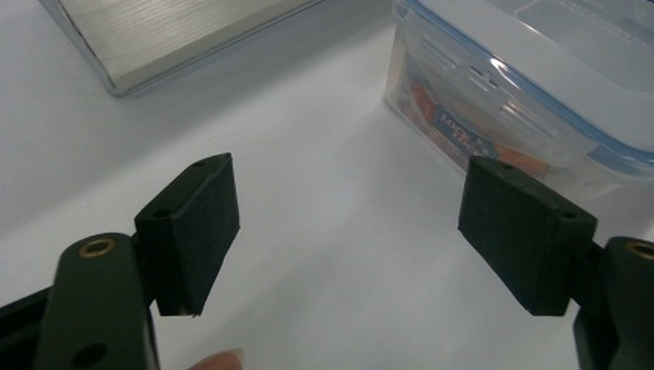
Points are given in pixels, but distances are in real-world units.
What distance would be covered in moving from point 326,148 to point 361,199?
35 mm

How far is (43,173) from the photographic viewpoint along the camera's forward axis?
0.550 feet

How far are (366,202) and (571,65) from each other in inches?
3.83

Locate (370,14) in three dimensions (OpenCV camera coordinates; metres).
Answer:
(0.033, -0.123, 0.241)

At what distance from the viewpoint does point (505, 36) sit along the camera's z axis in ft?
0.42

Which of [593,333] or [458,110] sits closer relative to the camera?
[593,333]

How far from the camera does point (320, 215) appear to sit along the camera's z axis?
0.16 meters

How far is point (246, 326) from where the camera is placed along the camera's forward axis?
0.439ft

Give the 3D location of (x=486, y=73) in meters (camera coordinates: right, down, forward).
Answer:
(0.062, -0.042, 0.127)

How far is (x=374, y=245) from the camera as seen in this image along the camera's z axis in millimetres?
153

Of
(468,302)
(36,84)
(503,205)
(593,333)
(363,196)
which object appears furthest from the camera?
(36,84)

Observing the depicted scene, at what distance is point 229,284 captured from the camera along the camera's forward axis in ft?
0.47

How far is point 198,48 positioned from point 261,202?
0.11 metres

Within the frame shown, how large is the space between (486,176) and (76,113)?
0.21 m

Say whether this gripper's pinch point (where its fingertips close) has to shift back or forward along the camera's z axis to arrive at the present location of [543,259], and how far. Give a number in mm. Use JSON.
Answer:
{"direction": "back", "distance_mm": 35}

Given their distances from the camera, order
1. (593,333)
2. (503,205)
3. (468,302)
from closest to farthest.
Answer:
(593,333)
(503,205)
(468,302)

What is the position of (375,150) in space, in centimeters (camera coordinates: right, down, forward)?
(2.7, -1.8, 18.0)

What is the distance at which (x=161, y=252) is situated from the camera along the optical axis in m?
0.07

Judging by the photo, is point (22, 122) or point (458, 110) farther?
point (22, 122)

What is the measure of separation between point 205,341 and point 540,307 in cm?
11.6

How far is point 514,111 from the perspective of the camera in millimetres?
125

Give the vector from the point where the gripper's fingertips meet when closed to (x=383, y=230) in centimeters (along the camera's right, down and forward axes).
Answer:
(1.6, 1.5, 4.4)

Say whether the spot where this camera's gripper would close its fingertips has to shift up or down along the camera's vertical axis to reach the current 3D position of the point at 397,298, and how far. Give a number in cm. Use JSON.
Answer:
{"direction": "down", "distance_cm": 4.2}

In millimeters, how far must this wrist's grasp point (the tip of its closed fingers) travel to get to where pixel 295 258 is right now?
51

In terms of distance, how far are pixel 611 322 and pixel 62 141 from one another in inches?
9.13

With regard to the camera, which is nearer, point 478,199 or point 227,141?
point 478,199

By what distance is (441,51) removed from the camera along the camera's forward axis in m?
0.14
